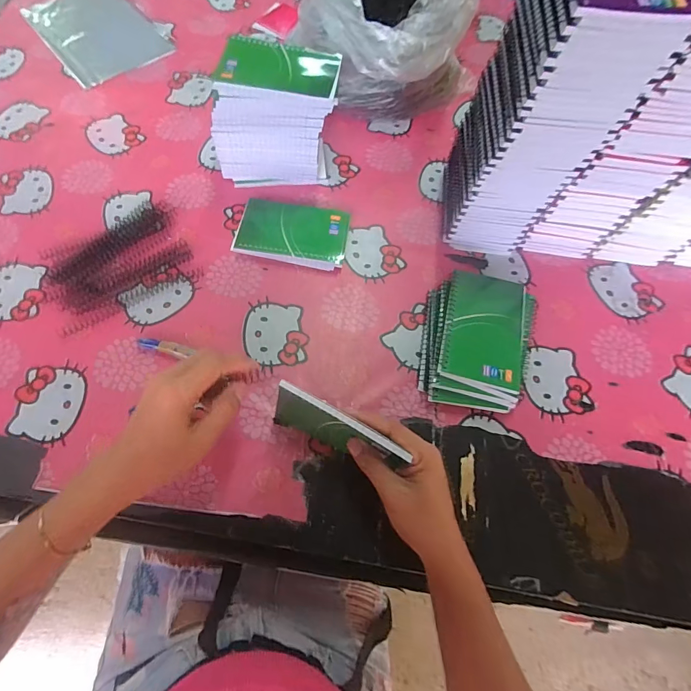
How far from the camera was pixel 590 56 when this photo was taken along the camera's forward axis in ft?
1.029

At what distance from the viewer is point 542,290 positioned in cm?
53.6

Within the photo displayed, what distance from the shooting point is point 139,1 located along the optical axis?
0.683 meters

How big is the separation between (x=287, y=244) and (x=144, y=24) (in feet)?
1.828

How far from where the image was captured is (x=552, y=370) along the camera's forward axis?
0.498 metres

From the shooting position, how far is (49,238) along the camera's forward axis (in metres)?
0.474

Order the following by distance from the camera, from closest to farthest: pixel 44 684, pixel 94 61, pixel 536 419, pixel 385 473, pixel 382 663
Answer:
pixel 385 473
pixel 536 419
pixel 382 663
pixel 94 61
pixel 44 684

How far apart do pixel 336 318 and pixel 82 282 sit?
0.310 meters

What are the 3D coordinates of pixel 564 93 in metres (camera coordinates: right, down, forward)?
(0.174, -0.206, 0.342)

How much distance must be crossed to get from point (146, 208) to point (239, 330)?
0.723 ft

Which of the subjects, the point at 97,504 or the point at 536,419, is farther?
the point at 536,419

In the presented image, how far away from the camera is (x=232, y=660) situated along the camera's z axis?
36.5 cm

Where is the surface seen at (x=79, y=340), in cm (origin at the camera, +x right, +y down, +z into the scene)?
(-30.6, -0.6, 43.3)

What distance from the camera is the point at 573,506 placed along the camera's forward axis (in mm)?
443

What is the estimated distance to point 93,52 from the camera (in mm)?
625

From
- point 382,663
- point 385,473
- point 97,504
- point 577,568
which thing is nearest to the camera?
point 97,504

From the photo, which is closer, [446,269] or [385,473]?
[385,473]

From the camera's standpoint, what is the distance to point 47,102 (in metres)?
0.570

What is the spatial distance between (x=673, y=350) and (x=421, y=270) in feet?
0.997

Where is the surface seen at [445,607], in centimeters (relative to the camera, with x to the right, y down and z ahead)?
(8.1, 21.9, 36.7)

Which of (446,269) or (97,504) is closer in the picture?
(97,504)

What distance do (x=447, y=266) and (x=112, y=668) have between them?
24.15 inches

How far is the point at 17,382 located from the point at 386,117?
1.979 feet
